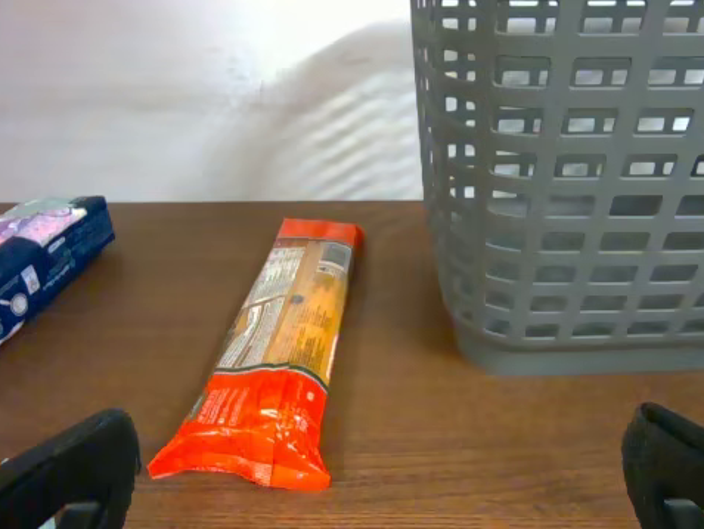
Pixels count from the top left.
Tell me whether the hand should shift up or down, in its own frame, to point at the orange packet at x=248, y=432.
down

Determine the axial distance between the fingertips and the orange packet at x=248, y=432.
12.5 cm

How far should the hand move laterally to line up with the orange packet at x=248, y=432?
left by 7.8 cm

